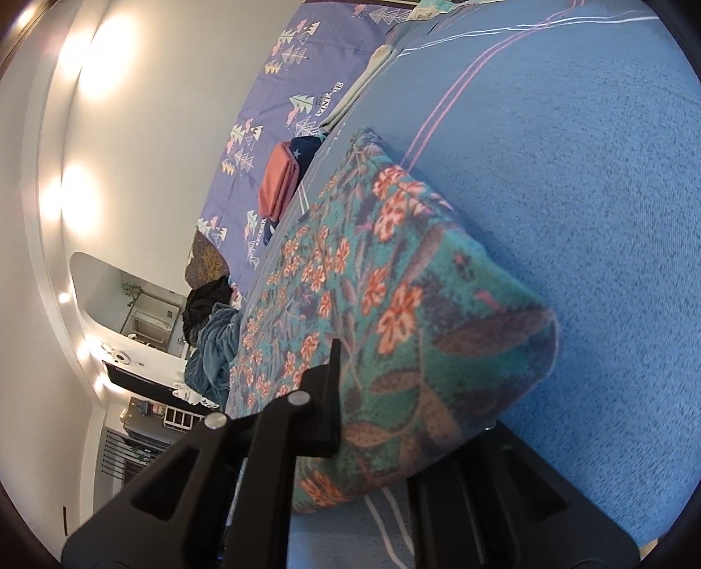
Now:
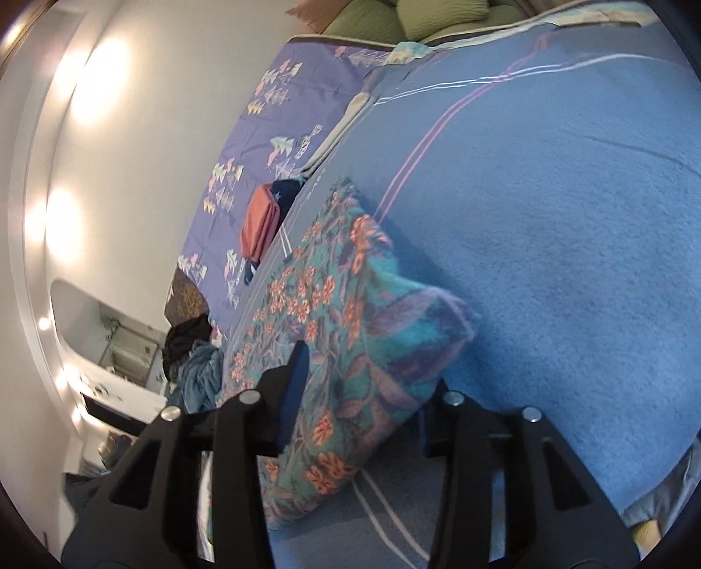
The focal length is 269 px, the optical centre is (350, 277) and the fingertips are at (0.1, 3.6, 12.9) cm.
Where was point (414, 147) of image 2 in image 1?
[444, 93]
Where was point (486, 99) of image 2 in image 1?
[525, 43]
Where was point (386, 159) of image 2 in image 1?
[413, 108]
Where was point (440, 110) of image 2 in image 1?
[473, 55]
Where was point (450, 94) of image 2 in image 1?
[483, 41]
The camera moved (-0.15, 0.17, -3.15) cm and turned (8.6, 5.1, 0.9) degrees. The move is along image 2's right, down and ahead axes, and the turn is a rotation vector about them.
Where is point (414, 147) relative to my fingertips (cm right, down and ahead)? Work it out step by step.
Match in image 1: (444, 93)
Lens distortion: too large to triangulate
Estimated depth ~ 19.3 cm
Right of the camera ~ 5.1 cm
Down from the camera ~ -10.4 cm
Offset = (right, down, depth) - fingertips = (5.1, -10.4, 19.3) - (0.1, 3.6, 12.9) = (5.0, -14.0, 6.4) cm
Between the fingers? no
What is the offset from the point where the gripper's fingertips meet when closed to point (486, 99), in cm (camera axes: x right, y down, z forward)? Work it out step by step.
Match in image 1: (525, 43)
Lens distortion: too large to triangulate
Estimated depth ~ 14.0 cm
Right of the camera ~ 9.5 cm
Down from the camera ~ -12.5 cm
Offset = (right, down, depth) - fingertips = (9.5, -12.5, 14.0) - (0.1, 3.6, 12.9) = (9.4, -16.1, 1.1) cm
Between the fingers? no
